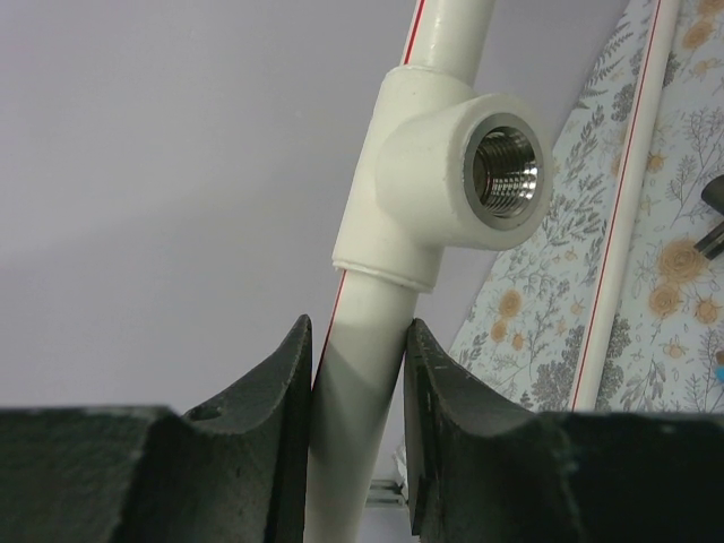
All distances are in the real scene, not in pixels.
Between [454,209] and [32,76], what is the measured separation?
18.91 inches

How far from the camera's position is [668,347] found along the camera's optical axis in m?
0.414

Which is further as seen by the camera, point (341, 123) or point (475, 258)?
point (475, 258)

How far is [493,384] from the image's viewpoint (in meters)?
0.593

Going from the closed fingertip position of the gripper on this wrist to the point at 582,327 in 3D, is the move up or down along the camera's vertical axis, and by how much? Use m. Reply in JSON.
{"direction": "down", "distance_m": 0.042}

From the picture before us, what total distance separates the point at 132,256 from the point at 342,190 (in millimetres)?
250

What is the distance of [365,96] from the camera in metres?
0.512

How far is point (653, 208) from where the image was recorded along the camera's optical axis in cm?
46.1

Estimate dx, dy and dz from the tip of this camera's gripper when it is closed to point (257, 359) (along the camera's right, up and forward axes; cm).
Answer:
(-14.6, -9.5, 43.9)

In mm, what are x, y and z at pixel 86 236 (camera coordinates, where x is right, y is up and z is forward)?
(-301, 38, 469)

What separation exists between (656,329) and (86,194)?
59.0 cm

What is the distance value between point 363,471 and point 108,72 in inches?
18.15

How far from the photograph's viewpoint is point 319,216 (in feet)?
1.790

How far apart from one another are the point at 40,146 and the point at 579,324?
596mm

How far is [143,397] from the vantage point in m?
0.552

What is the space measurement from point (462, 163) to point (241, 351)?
52.4 cm

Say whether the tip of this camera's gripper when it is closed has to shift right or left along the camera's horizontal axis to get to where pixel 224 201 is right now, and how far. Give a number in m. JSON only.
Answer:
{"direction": "left", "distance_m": 0.162}

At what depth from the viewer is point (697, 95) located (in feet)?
1.483

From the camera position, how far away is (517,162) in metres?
0.115

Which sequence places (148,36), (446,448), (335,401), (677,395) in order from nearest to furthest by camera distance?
1. (446,448)
2. (335,401)
3. (677,395)
4. (148,36)

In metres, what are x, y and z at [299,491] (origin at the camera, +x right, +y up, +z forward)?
(-0.018, -0.055, 0.111)

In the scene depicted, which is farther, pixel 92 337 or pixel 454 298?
pixel 454 298

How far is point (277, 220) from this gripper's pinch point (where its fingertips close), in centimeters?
40.4

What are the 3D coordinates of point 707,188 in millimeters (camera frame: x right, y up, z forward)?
(305, 76, 394)

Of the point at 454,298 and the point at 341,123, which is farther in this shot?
the point at 454,298

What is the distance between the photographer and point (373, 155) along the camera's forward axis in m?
0.132

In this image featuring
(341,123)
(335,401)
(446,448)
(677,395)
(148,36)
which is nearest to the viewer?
(446,448)
